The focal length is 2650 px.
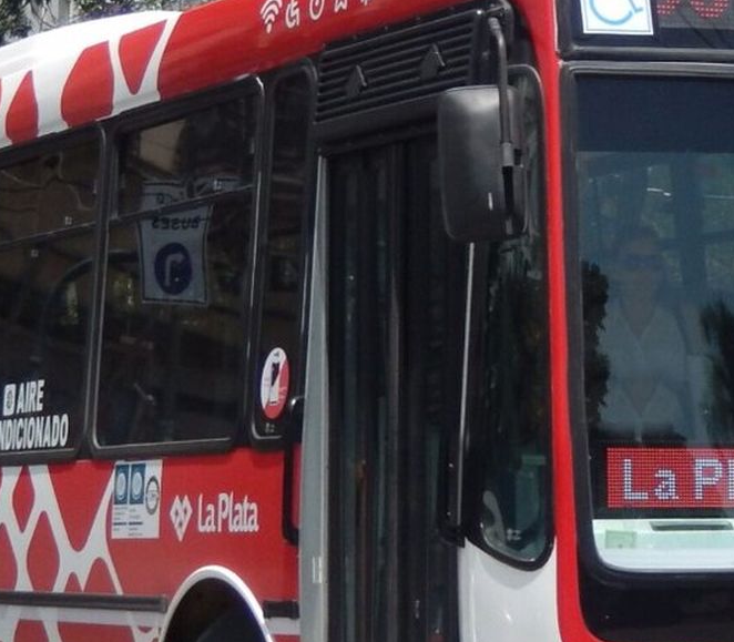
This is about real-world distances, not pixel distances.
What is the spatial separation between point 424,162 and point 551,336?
38.9 inches

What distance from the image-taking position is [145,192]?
917 centimetres

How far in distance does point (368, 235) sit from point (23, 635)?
2.72m

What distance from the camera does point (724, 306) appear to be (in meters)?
6.81

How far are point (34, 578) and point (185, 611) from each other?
116cm

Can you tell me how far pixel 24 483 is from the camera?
384 inches

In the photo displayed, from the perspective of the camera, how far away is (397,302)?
7.55m

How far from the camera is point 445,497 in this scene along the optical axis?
709 cm

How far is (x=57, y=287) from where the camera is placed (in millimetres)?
9667

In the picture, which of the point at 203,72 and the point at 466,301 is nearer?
the point at 466,301

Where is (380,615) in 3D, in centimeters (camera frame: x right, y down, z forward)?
(4, 83, 751)

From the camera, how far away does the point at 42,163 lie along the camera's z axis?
391 inches

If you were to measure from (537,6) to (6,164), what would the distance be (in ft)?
12.6

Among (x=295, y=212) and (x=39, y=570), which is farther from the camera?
(x=39, y=570)

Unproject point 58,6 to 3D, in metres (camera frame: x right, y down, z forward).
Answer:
(-4.03, -4.11, 34.70)

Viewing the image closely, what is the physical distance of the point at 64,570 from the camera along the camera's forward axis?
30.8 ft

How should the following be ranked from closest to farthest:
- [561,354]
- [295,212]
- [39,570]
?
[561,354] → [295,212] → [39,570]

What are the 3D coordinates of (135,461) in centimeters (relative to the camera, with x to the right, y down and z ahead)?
(-78, 47, 898)

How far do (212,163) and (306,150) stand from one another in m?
0.69

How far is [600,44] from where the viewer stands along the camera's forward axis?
22.6 feet

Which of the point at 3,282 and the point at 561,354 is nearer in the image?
the point at 561,354

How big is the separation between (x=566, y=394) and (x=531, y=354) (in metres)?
0.17

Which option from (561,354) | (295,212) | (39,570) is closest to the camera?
(561,354)
